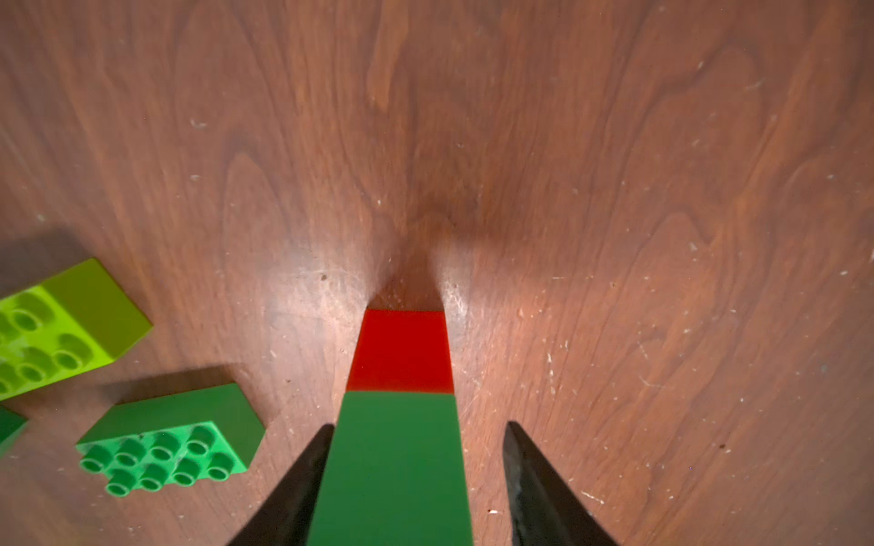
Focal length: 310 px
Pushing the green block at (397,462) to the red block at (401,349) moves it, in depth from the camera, farther
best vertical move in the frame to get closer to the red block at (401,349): up
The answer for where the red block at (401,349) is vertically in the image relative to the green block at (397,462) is up.
